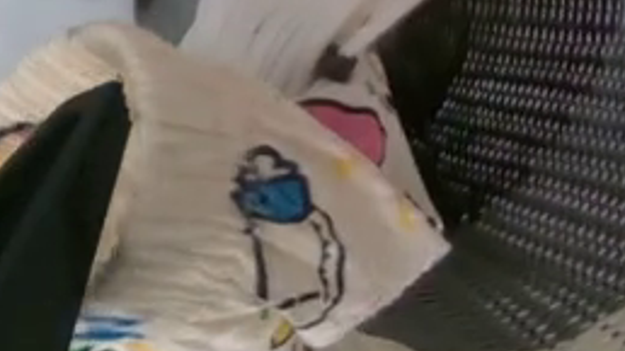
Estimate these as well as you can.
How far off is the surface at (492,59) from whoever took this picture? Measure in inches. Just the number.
27.6
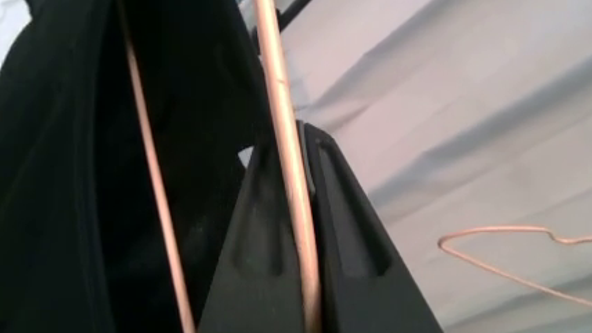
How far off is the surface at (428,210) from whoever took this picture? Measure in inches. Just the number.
59.5
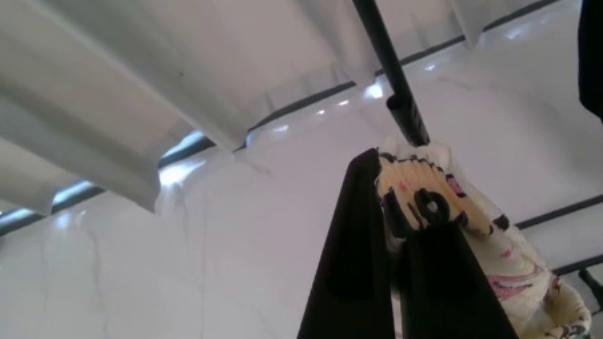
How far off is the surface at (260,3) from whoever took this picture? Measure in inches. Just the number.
51.5
